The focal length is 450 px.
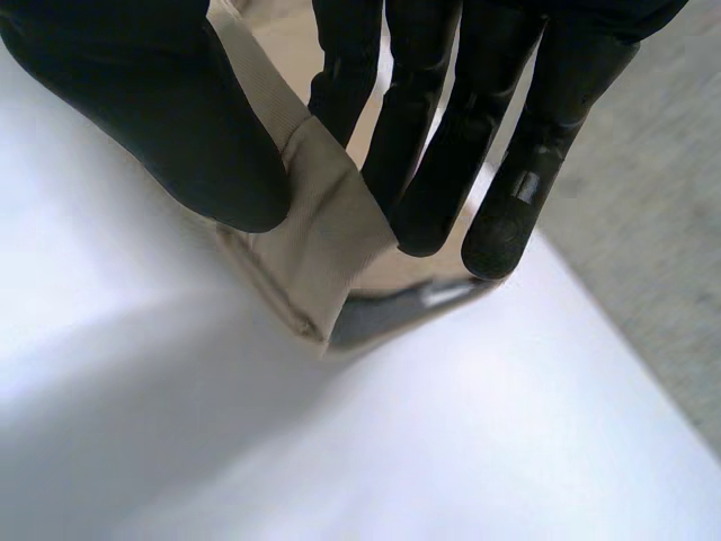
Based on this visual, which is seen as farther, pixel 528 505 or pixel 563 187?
pixel 563 187

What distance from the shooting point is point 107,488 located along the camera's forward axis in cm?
18.1

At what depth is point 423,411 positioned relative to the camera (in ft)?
0.967

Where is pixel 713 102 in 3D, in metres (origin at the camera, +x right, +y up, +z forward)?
(0.390, 0.180, 0.480)

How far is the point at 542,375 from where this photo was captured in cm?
41.6

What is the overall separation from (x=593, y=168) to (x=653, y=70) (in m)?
0.123

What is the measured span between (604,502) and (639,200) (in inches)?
14.17

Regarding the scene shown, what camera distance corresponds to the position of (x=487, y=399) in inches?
13.46

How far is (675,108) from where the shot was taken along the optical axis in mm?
501

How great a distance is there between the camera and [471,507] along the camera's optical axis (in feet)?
0.896

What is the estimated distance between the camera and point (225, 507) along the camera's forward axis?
0.637ft

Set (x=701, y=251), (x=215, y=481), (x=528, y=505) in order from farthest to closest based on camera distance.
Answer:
1. (x=701, y=251)
2. (x=528, y=505)
3. (x=215, y=481)

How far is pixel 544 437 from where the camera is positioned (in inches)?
14.21

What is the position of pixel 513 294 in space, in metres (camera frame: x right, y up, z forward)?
(0.167, -0.030, 0.472)

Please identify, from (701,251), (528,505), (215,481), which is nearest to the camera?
(215,481)

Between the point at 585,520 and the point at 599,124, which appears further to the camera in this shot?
the point at 599,124

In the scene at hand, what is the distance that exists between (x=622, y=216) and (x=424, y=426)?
0.433 meters

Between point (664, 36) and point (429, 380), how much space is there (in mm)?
479

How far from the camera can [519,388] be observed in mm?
379

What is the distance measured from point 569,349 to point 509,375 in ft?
0.472

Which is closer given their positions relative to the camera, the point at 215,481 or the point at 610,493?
the point at 215,481

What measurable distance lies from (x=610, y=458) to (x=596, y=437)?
0.020 metres

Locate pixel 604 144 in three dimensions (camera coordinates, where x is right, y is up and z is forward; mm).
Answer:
(310, 153, 551)
